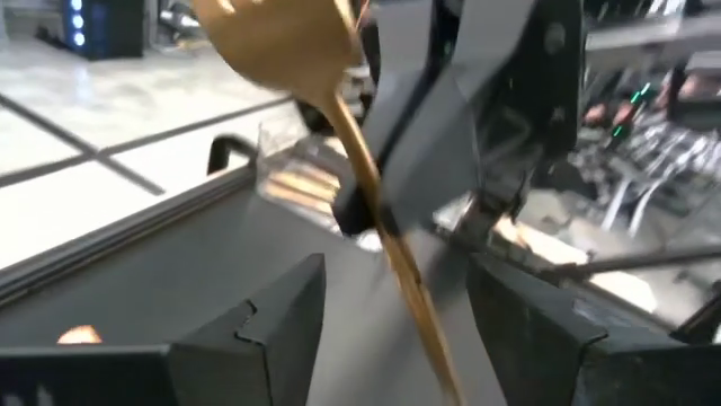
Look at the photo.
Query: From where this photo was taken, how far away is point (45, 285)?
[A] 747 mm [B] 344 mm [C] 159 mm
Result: B
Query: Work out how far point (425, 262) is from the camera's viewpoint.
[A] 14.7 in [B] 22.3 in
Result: B
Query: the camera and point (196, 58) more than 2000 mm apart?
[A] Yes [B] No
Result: A
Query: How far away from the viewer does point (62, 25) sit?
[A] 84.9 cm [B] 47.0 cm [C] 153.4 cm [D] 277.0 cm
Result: D
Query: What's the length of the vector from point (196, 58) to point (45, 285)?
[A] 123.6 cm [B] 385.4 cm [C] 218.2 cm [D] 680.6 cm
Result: B
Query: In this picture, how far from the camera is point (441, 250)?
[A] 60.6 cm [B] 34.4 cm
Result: A
